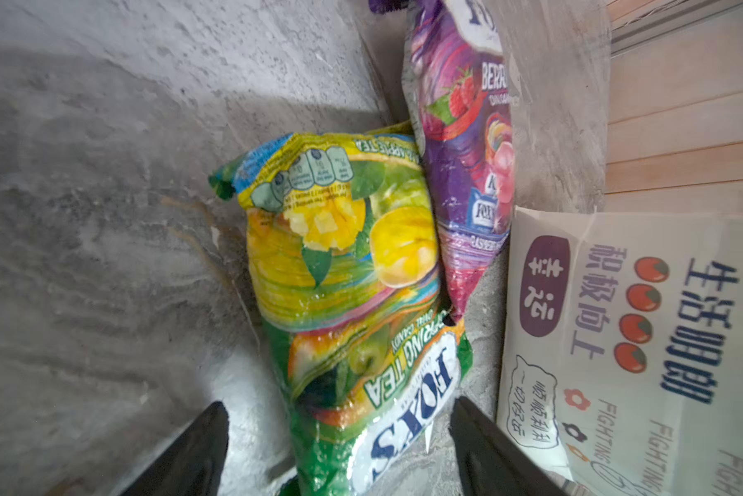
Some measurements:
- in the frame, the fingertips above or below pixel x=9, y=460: Above
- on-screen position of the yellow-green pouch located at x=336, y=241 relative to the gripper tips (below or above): Above
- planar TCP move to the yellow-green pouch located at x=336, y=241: Left 0.1 cm, then up 5.0 cm
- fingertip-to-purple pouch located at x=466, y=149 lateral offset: Right 5.4 cm
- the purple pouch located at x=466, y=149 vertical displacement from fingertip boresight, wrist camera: Up 7.1 cm
